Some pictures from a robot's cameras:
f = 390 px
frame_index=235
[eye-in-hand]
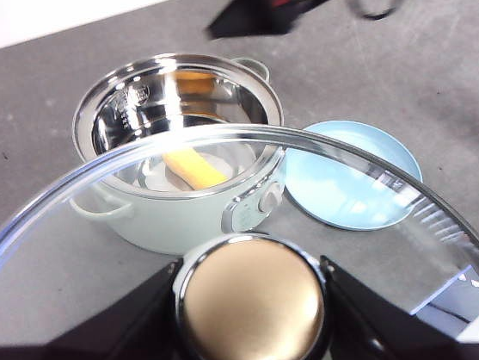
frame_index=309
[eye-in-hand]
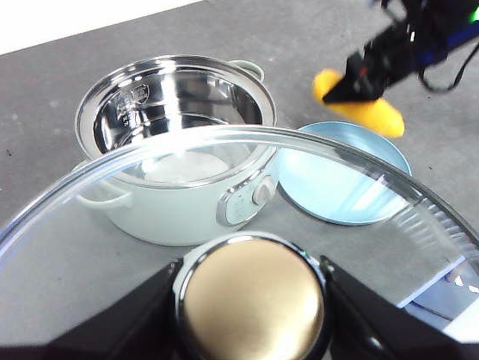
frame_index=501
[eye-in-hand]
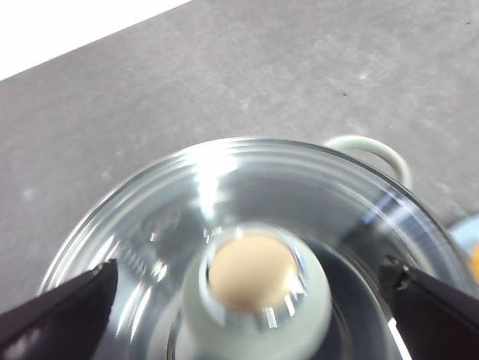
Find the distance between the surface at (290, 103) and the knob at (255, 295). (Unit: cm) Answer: 35.0 centimetres.
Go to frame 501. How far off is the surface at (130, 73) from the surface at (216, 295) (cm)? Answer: 43.1 centimetres.
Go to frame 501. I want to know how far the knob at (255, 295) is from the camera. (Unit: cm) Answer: 16.0 centimetres.
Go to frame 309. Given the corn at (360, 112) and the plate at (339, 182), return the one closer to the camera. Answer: The corn.
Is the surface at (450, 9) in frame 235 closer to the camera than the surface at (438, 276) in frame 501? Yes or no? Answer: No.
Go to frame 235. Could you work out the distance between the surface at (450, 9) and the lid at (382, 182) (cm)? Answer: 90.2 centimetres.
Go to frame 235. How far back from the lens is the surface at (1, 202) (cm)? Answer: 54.0 centimetres.
